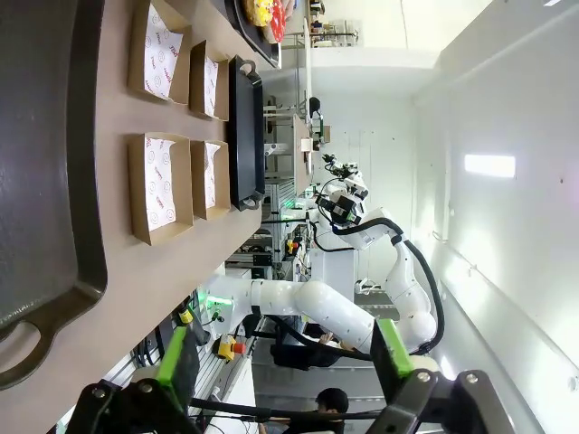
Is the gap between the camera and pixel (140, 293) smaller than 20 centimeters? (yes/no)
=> no
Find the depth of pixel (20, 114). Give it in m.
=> The camera is 0.197 meters from pixel (20, 114).
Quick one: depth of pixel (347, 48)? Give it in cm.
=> About 396.5 centimeters from the camera.
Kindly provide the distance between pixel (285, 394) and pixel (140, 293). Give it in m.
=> ~3.775 meters
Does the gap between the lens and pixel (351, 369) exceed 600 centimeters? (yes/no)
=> no
